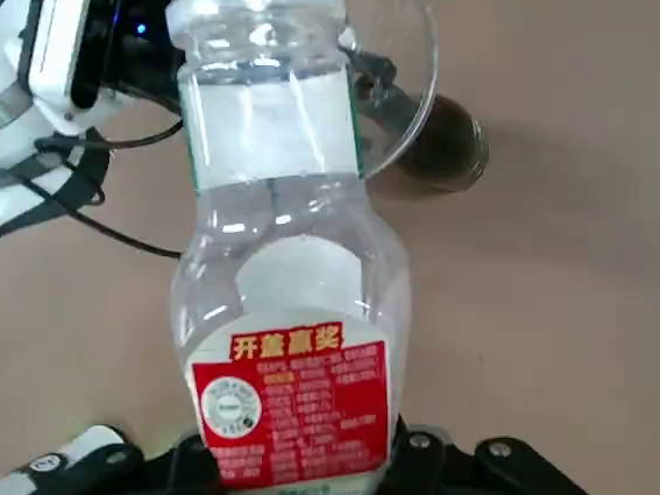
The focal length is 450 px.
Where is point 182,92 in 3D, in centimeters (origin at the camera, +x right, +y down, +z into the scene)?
(-3.3, -3.5, 10.1)

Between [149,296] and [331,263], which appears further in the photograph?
[149,296]

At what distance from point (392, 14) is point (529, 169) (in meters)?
0.29

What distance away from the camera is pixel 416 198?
571mm

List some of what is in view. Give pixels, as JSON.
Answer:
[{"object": "small clear plastic drink bottle", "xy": [285, 274]}]

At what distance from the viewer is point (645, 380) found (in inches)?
18.55

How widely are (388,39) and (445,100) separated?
0.438 ft

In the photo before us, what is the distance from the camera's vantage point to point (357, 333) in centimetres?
9.4

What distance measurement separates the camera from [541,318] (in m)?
0.51

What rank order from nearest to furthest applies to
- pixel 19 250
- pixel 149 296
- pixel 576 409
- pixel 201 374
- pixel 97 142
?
pixel 201 374 → pixel 97 142 → pixel 576 409 → pixel 149 296 → pixel 19 250

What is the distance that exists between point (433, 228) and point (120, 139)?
559mm

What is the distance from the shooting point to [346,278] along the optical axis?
97mm

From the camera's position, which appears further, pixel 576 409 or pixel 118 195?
pixel 118 195

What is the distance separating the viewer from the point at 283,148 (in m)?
0.10

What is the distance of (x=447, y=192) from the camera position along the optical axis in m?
0.55

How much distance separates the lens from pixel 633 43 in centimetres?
46.3

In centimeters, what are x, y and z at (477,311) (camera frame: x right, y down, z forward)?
(18.0, 7.8, 54.3)

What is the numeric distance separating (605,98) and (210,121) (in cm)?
52.0
